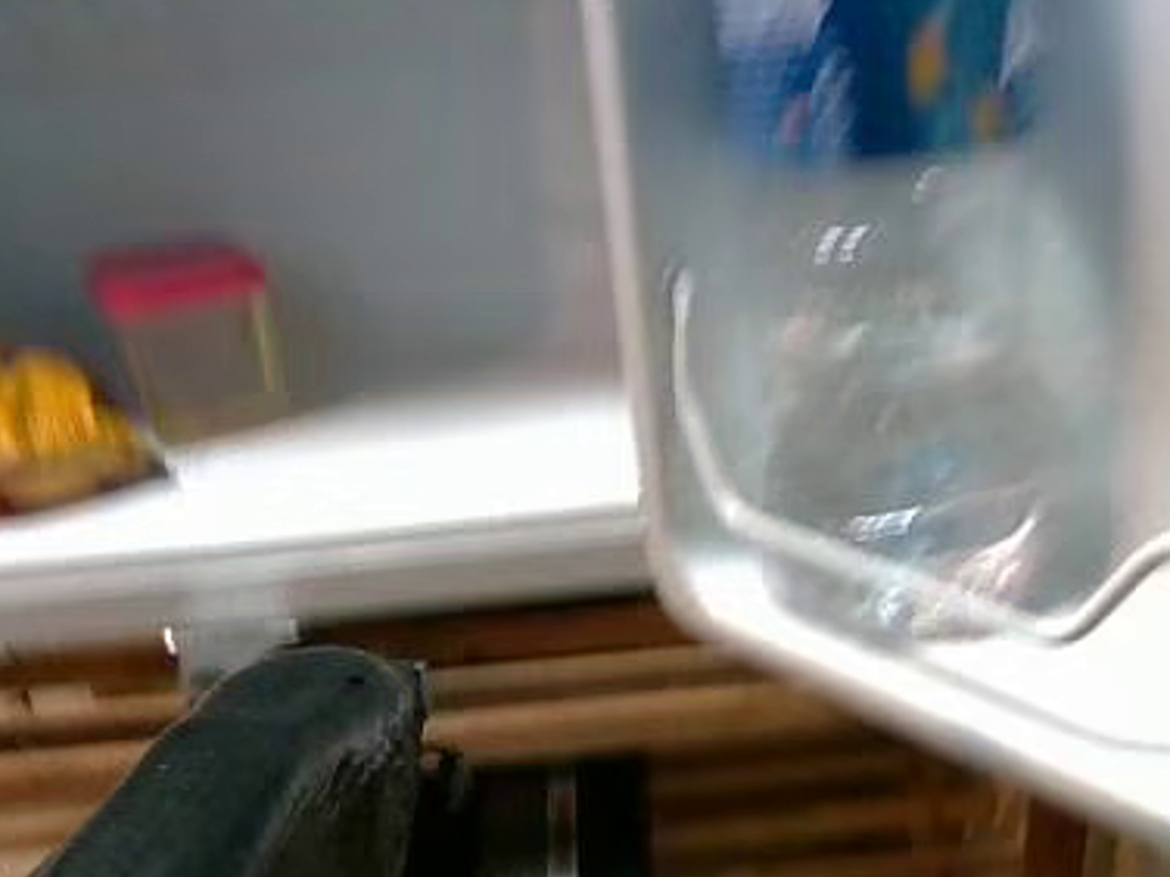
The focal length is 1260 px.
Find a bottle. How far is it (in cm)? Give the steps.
Position in the image: (910, 287)
Opposite edges: (743, 243), (1073, 237)
Size in pixels = sqrt((1073 - 743)^2 + (243 - 237)^2) = 330 px
True size ≈ 6.4 cm
Distance = focal length * true size / size in pixels = 1260 * 6.4 / 330 = 24.4 cm
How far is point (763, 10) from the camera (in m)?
0.22
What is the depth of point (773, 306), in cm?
25.4
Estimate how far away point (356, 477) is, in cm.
47.8
